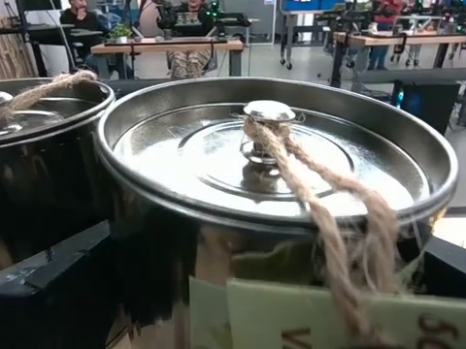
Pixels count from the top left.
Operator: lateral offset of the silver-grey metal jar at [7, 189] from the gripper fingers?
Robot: left 6.5 centimeters
